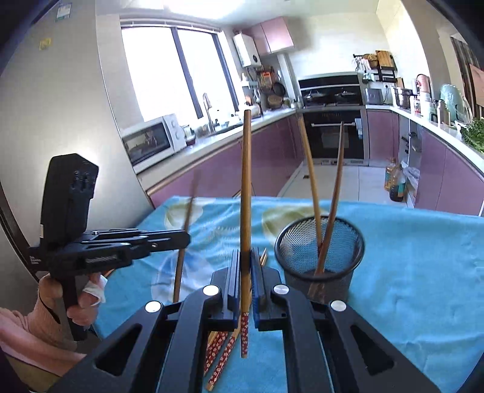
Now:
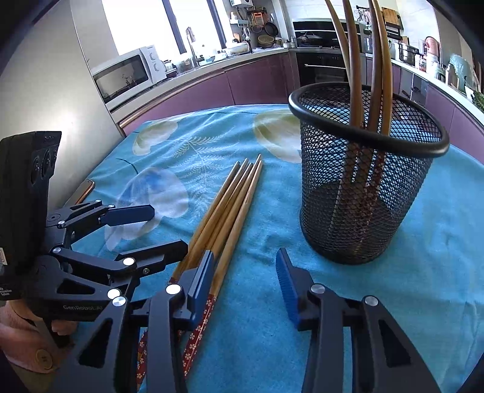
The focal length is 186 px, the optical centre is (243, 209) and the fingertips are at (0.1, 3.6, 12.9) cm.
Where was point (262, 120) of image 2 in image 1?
[268, 216]
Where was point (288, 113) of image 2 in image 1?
[287, 209]
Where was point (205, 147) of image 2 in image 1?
[227, 237]
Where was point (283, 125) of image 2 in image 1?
[284, 221]
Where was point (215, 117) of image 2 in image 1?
[233, 209]
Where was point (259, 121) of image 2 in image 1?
[266, 217]
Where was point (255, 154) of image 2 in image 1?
[262, 247]
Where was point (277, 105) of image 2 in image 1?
[281, 200]
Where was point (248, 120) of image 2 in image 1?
[258, 215]
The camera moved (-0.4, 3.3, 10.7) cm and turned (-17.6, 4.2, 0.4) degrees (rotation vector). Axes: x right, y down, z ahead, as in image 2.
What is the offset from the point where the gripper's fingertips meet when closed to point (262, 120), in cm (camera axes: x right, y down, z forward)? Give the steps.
In image 1: (268, 216)
Lens distortion: too large to triangulate
Depth by eye: about 25.5 cm
Right of the camera: about 2.8 cm
Down from the camera: about -13.3 cm
Offset = (right, down, depth) - fingertips = (2.8, -13.3, 25.5) - (0.1, 3.6, 12.9) = (2.7, -16.9, 12.6) cm
Would closing now pinch that exact spot? no
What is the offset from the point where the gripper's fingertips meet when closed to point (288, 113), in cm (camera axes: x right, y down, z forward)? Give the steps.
In image 1: (287, 209)
Lens distortion: too large to triangulate
Depth by eye: about 24.7 cm
Right of the camera: about 6.7 cm
Down from the camera: about -14.4 cm
Offset = (right, down, depth) - fingertips = (6.7, -14.4, 24.7) - (0.1, 3.6, 12.9) = (6.6, -18.0, 11.8) cm
Would closing now pinch that exact spot? no
